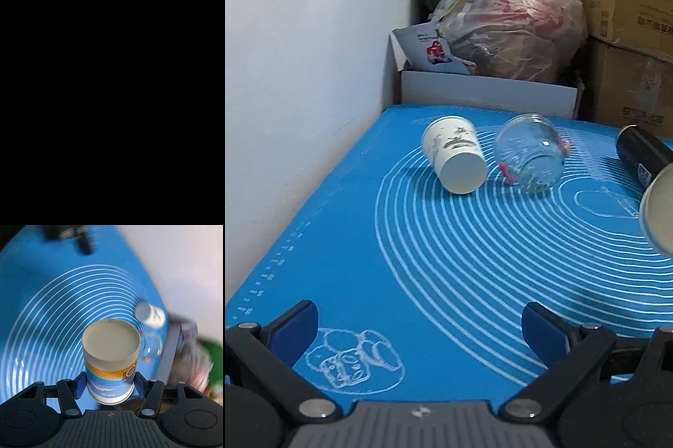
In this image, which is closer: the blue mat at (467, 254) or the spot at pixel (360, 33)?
The blue mat at (467, 254)
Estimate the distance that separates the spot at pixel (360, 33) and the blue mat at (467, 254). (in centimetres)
39.8 centimetres
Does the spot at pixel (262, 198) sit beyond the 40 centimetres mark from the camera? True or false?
False
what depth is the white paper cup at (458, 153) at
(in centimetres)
34.7 centimetres
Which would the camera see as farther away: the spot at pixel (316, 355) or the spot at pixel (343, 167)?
The spot at pixel (343, 167)
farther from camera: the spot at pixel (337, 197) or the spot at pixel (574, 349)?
The spot at pixel (337, 197)
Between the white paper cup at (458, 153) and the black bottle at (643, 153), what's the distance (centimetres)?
25.8 centimetres
